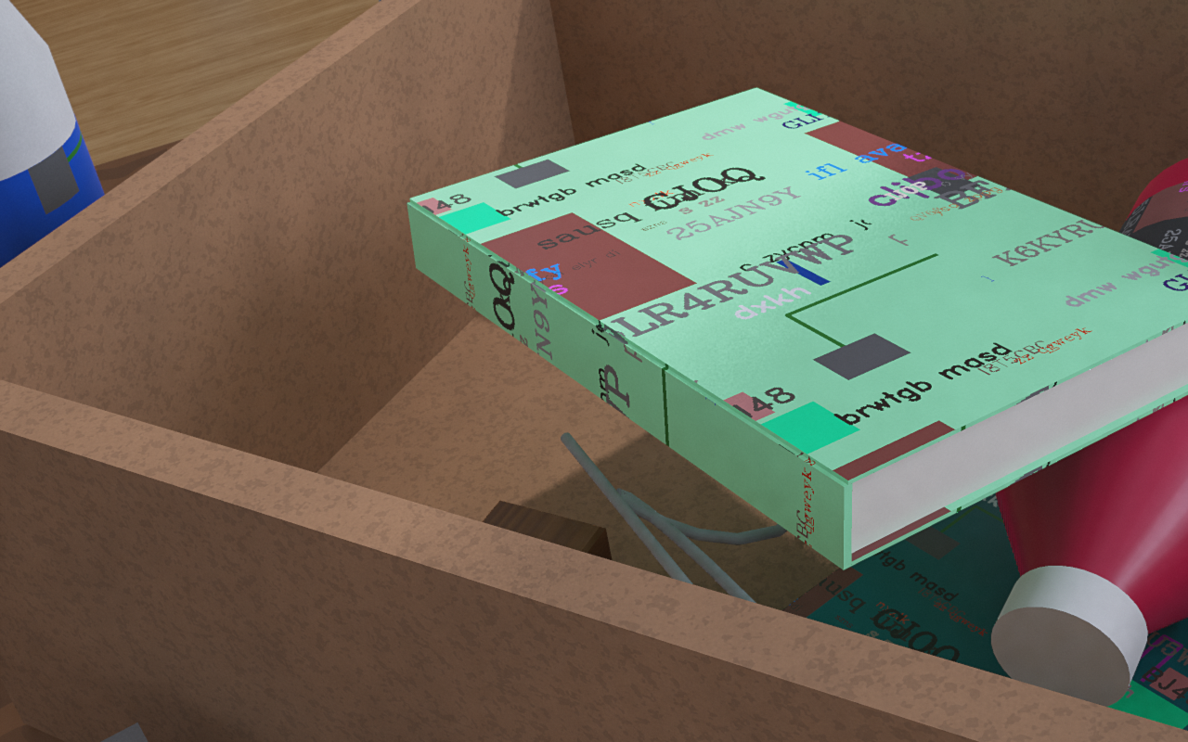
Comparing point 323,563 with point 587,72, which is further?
point 587,72

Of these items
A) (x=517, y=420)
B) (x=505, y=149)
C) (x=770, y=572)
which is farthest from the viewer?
(x=505, y=149)

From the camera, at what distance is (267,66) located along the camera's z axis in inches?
119.54

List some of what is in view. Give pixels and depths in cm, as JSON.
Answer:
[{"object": "book", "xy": [817, 311], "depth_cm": 35.6}]

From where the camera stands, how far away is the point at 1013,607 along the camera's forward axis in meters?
0.34

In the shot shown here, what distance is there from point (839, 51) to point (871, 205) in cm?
13.9

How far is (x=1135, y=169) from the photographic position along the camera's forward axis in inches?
19.49

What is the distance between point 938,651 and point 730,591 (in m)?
0.05

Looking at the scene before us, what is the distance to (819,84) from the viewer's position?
53.7 centimetres

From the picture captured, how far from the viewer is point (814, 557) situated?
0.45 meters

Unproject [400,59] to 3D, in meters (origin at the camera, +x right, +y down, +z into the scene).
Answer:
(-0.061, -0.099, 0.510)

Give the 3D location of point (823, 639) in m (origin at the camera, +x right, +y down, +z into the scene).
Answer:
(0.038, 0.044, 0.264)

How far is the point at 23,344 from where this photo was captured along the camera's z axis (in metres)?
0.40

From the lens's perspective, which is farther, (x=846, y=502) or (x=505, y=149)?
(x=505, y=149)

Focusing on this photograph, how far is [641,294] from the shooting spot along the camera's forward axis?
0.37m

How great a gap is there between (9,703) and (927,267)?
0.28 meters

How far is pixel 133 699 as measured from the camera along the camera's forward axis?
0.40 m

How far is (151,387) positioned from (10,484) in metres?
0.09
